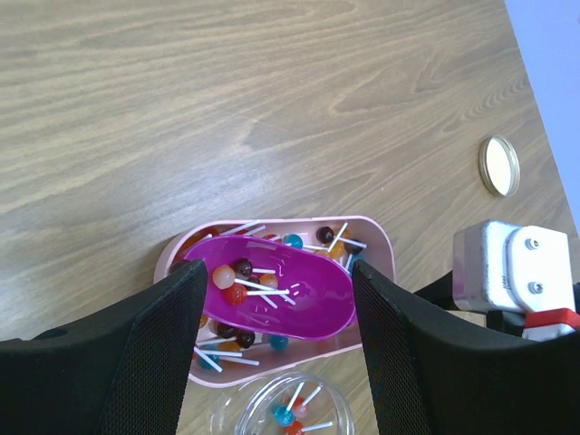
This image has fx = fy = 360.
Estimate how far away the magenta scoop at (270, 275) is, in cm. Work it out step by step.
Real size ~ 5.8 cm
Opposite edges: (259, 332), (277, 243)
Size in pixels = sqrt((277 - 259)**2 + (332 - 243)**2) = 91 px
Depth = focal length * real size / size in pixels = 360 * 5.8 / 91 = 22.9 cm
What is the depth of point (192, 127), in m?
0.265
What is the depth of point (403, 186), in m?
0.385
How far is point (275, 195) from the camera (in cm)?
29.7
